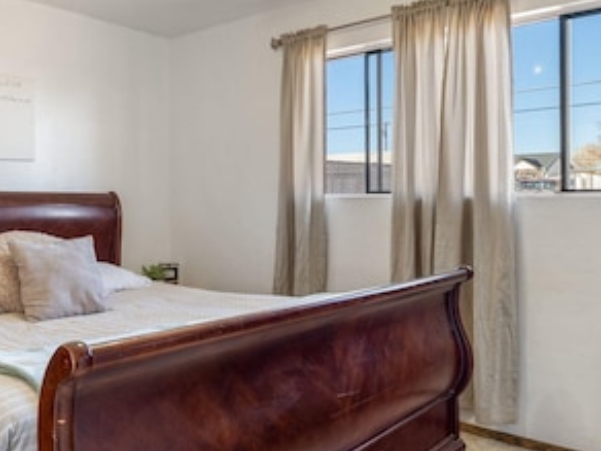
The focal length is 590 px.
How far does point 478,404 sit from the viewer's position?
3.38 metres

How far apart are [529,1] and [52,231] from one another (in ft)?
9.89

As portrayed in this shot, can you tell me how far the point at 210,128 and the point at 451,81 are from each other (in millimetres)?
1821

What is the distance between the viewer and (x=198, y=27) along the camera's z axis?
4454 mm

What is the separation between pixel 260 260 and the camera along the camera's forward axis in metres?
4.27

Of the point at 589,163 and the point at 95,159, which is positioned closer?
the point at 589,163

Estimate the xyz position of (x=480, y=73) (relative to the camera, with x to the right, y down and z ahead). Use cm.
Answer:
(90, -81, 333)

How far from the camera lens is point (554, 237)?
3.30 m

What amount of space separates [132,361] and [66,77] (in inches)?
126

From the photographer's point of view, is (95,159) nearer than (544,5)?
No

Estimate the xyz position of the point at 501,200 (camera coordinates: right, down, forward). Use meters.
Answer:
(0.98, -0.13, 3.31)

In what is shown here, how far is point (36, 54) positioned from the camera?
12.0ft

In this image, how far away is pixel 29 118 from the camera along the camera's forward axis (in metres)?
3.60

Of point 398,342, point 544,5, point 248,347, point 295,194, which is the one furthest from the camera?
point 295,194

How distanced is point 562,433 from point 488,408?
1.11 ft

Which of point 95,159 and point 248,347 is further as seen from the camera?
point 95,159

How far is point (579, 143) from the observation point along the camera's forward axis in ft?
11.0

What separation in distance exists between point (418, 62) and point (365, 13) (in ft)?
1.76

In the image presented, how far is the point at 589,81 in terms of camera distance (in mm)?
3309

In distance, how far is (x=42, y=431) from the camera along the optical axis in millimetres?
1163

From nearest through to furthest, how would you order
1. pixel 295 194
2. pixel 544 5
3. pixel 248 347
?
pixel 248 347 → pixel 544 5 → pixel 295 194

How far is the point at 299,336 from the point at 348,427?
0.45m

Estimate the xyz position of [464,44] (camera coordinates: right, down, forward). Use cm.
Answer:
(84, -98, 338)
